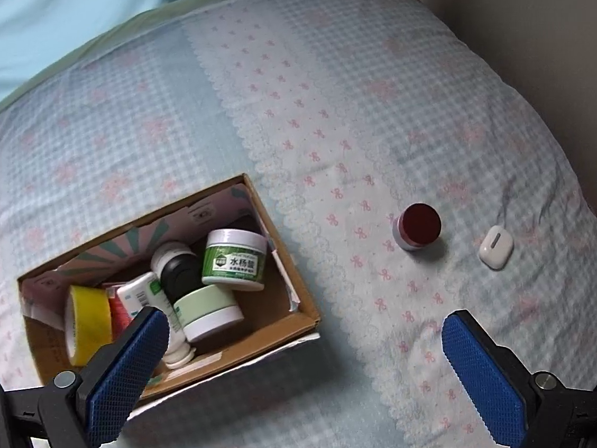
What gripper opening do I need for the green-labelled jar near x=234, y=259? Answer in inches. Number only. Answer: 2.6
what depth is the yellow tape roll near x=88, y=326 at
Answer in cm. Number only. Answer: 26.7
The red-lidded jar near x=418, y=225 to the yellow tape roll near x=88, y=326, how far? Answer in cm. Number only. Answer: 38.8
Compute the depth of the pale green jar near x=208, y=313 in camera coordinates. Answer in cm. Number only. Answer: 30.3
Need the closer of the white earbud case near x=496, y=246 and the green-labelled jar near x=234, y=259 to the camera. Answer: green-labelled jar
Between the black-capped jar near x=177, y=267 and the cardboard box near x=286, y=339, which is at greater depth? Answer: black-capped jar
